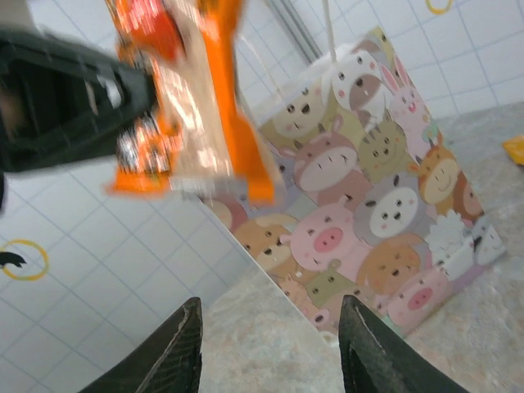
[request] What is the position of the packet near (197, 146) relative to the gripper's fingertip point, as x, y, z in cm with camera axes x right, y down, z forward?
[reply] (-2.6, -5.2, 1.8)
